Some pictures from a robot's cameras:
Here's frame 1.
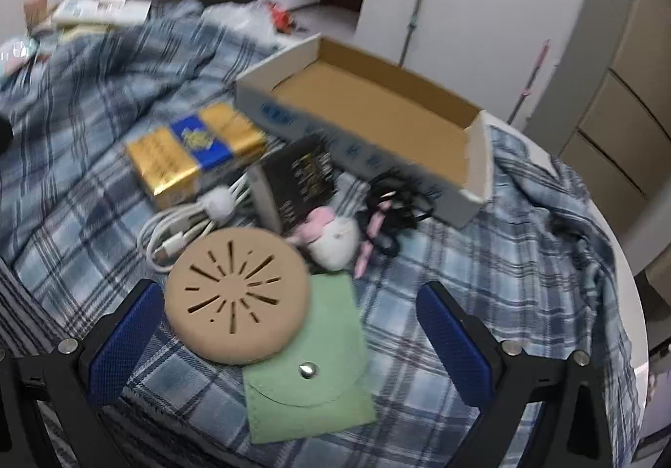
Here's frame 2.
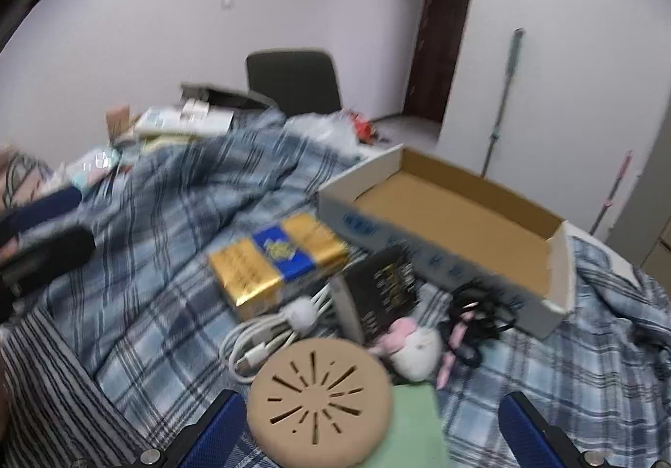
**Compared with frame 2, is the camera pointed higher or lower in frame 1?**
lower

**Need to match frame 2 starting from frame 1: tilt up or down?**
up

